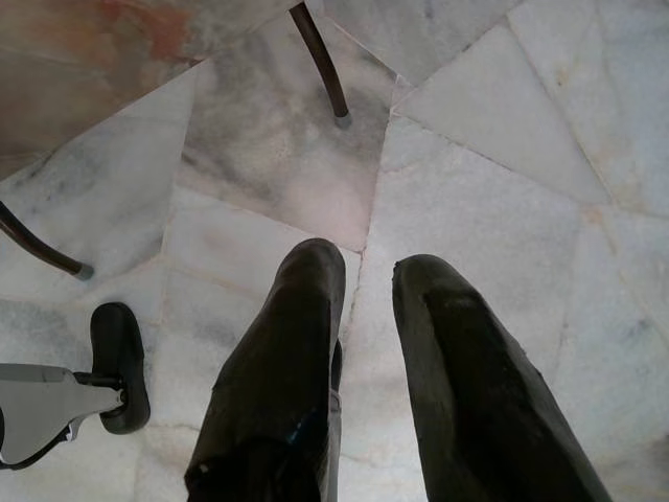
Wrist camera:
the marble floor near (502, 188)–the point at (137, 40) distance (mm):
533
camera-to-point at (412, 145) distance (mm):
664
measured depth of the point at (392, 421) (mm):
630
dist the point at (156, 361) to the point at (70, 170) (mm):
331
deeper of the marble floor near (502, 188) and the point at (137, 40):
marble floor near (502, 188)
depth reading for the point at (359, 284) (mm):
647
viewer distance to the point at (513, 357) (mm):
64
